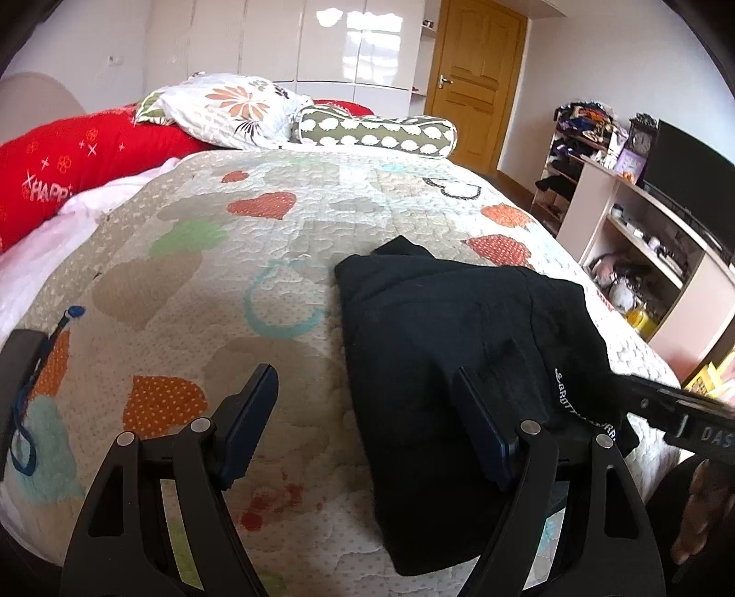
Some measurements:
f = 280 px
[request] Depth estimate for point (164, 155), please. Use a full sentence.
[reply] In this image, the depth of point (164, 155) is roughly 0.496 m.
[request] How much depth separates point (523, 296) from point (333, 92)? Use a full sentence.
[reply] The distance from the camera to point (333, 92) minus the distance to point (523, 296) comes out to 1.461 m.
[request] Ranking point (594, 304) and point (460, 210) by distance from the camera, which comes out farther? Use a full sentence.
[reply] Between point (594, 304) and point (460, 210), the greater distance from the camera belongs to point (460, 210).
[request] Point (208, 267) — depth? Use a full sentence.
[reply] From where the picture was taken, point (208, 267) is about 0.228 m away.
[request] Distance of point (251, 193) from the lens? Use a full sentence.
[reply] As far as I can tell, point (251, 193) is 0.358 m from the camera.
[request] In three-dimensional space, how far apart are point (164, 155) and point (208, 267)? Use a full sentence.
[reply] In the real scene, point (164, 155) and point (208, 267) are separated by 0.545 m, point to point.
